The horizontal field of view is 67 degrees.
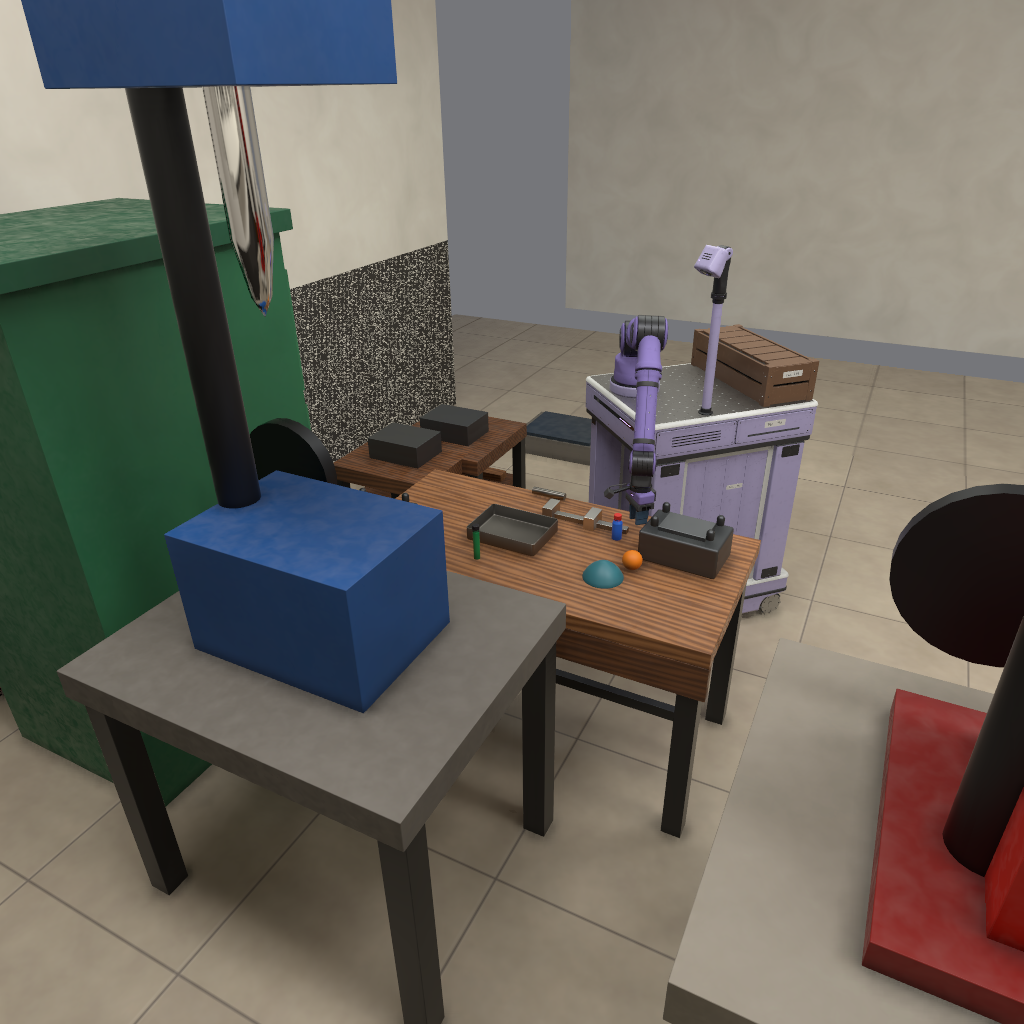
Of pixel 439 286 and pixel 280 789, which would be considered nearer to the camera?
pixel 280 789

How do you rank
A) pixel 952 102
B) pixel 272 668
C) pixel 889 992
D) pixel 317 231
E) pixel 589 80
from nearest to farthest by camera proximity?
pixel 889 992 < pixel 272 668 < pixel 317 231 < pixel 952 102 < pixel 589 80

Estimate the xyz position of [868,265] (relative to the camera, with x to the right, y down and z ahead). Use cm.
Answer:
(297.6, -205.7, 643.9)

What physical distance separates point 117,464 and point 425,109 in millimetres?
3337

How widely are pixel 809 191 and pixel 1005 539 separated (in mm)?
5956

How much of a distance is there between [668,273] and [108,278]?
6.10 meters

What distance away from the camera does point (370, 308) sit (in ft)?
14.41

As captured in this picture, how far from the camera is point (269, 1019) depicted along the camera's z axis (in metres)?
1.87

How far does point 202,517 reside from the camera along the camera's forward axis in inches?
69.47

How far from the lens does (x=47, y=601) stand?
216.3 centimetres

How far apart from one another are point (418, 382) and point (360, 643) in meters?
3.60

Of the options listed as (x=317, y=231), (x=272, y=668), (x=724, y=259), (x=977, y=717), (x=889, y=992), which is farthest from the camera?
(x=317, y=231)

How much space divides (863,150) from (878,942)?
6.49 meters

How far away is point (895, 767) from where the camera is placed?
140.1cm

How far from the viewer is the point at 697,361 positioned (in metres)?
3.16

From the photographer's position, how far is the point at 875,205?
20.438 feet

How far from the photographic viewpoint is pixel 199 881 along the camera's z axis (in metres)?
2.20

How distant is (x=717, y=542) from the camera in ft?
7.26

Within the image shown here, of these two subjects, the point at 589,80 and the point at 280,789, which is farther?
the point at 589,80

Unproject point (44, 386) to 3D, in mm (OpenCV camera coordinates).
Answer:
(-1092, -293, 1801)

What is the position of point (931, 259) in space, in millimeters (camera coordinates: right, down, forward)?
(3380, -2035, 6216)

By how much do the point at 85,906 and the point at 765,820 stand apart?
6.178 ft

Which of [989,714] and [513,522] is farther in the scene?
[513,522]
